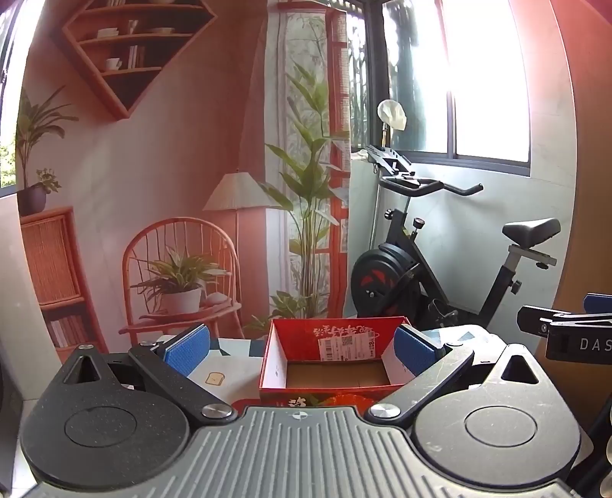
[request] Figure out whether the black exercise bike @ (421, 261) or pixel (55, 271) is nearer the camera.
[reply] pixel (55, 271)
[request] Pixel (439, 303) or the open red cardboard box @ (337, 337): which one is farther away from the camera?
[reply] pixel (439, 303)
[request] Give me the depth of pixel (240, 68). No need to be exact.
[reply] around 32 in
